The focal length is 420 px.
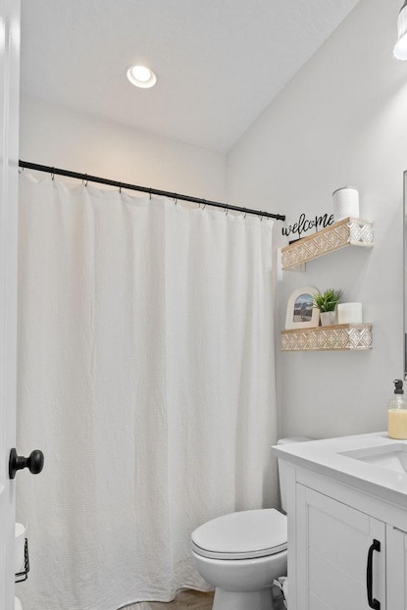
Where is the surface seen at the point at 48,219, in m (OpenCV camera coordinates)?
(-0.67, -0.36, 1.97)

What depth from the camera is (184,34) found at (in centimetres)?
210

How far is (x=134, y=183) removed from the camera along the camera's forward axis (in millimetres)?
2795

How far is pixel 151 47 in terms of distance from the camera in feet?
7.17

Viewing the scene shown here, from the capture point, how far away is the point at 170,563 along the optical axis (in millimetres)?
1880

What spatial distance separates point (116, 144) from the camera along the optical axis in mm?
2721

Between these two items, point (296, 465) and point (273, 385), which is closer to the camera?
point (296, 465)

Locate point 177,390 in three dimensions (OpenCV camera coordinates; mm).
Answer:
(-127, 441, 2061)

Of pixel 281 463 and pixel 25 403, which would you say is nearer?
pixel 281 463

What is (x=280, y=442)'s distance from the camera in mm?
1761

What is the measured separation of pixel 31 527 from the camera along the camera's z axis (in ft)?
5.69

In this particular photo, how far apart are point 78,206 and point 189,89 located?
0.96 m

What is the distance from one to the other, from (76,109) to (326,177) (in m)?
1.52

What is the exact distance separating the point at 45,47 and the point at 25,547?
2.18 meters

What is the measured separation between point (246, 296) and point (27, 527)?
150 centimetres

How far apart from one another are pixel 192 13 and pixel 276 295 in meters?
1.32

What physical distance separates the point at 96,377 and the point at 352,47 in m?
1.82

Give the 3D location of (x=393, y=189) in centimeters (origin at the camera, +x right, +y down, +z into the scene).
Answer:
(73, -43, 160)

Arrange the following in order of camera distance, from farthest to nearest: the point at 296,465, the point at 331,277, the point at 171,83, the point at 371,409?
the point at 171,83 → the point at 331,277 → the point at 371,409 → the point at 296,465

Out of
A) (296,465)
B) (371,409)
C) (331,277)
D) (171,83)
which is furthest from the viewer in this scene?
(171,83)

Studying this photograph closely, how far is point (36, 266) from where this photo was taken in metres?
1.91

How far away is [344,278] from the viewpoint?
6.01ft

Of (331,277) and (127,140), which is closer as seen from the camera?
(331,277)
